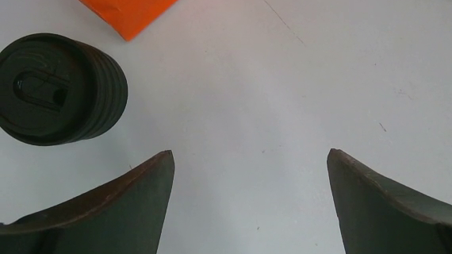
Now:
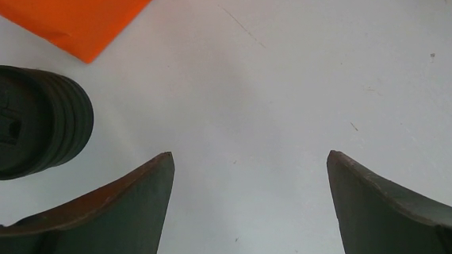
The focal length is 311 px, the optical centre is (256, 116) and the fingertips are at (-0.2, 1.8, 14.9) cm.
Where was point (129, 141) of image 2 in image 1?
[160, 123]
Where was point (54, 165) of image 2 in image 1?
[87, 137]
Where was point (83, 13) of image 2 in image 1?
out of view
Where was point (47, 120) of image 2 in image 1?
[91, 91]
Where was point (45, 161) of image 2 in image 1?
[83, 131]
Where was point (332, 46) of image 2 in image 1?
[367, 47]
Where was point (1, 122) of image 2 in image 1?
[46, 89]
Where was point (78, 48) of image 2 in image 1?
[122, 25]
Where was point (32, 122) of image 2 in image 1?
[77, 92]
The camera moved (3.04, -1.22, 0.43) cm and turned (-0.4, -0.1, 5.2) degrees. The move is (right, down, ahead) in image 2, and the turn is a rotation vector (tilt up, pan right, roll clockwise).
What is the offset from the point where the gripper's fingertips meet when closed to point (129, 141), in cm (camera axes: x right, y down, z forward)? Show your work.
Same point in image 1: (160, 123)
Lens distortion: small
Corrected for the turn = (160, 123) rotated by (0.4, 0.1, -5.2) degrees = (162, 129)
Parallax in x = 162 - 129 = 33 px
Pixels from centre = 162 - 256 = -94 px
Depth = (focal length · move right - pixels from centre · move ahead) / parallax = (311 · 3.04 - (-94) · 0.43) / 33 = (945.44 - (-40.42)) / 33 = 985.86 / 33 = 29.9 cm
Right of the camera = (x - centre x) · depth / focal length = (129 - 256) · 29.9 / 311 = -12.2 cm
Down from the camera = (y - centre y) · depth / focal length = (141 - 116) · 29.9 / 311 = 2.4 cm
Offset = (right, down, depth) - fingertips = (-12.2, 2.4, 29.9) - (-0.2, 1.8, 14.9) = (-12.0, 0.6, 15.0) cm
If I closed now, would that point be between the fingertips? no
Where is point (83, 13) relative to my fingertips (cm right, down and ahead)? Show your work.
Same point in image 1: out of view, so can't triangulate
Depth ≈ 23.7 cm
Right of the camera = (x - centre x) · depth / focal length = (83 - 256) · 23.7 / 311 = -13.2 cm
Down from the camera = (y - centre y) · depth / focal length = (13 - 116) · 23.7 / 311 = -7.8 cm
Offset = (right, down, depth) - fingertips = (-13.2, -7.8, 23.7) - (-0.2, 1.8, 14.9) = (-13.0, -9.6, 8.8) cm
If I closed now, would that point be between the fingertips? no
